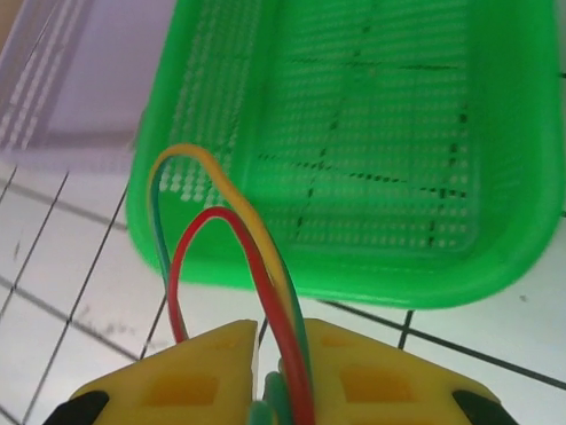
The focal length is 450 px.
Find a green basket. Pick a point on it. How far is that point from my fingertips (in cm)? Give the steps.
Where the fingertips would meet: at (277, 343), depth ≈ 9.3 cm
Green basket: at (360, 126), depth ≈ 36.7 cm
Ahead = object depth - fingertip depth = 36.7 - 9.3 = 27.4 cm
Right of the fingertips ≈ 7.3 cm
Down from the fingertips ≈ -7.5 cm
Straight-line distance = √(ahead² + right² + down²) = √(27.4² + 7.3² + (-7.5)²) = 29.3 cm
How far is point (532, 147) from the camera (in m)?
0.219
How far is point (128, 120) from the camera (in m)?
0.498
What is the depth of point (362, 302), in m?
0.226
